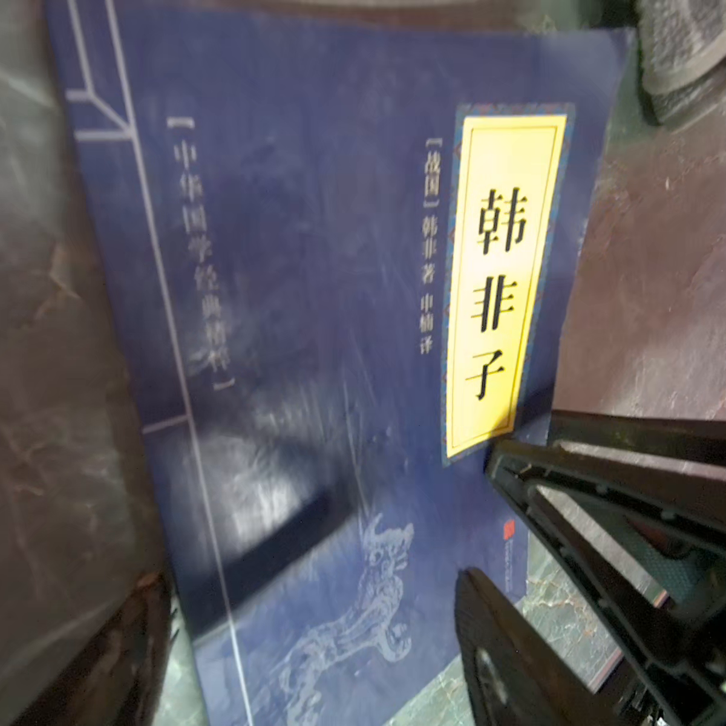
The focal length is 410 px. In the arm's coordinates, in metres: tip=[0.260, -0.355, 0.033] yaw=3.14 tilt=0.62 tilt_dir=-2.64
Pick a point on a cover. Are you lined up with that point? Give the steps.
Cover: pixel (304, 283)
Spot straight below the gripper: (284, 555)
Error right in the picture ≈ 0.003 m
Error up in the picture ≈ 0.066 m
Picture right, in the arm's axes = (cos(yaw), sin(yaw)) = (cos(3.14), sin(3.14)) = (-1.000, 0.002)
Picture up, in the arm's axes = (-sin(yaw), cos(yaw)) = (-0.002, -1.000)
Move = error right × picture right + error up × picture up = 0.003 × (-1.000, 0.002) + 0.066 × (-0.002, -1.000) = (-0.003, -0.066) m
Target = tip + move = (0.260, -0.355) + (-0.003, -0.066) = (0.257, -0.421) m
Length of the move = √((-0.003)² + (-0.066)²) = 0.066 m
Lined up (within 0.02 m)? 0.066 ≥ 0.02, so no
